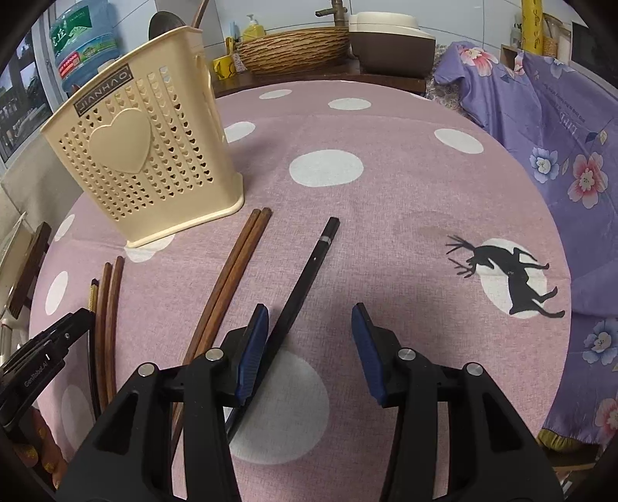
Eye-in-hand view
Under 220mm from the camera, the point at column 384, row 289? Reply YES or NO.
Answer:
YES
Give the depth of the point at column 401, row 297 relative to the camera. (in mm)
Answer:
131
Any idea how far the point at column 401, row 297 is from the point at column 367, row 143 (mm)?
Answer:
183
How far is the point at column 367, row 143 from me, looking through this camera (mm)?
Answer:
241
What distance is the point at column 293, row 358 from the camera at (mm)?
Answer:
118
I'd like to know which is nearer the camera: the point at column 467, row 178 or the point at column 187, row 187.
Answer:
point at column 187, row 187
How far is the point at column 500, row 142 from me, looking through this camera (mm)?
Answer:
425
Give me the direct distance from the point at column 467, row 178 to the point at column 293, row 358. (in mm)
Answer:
221
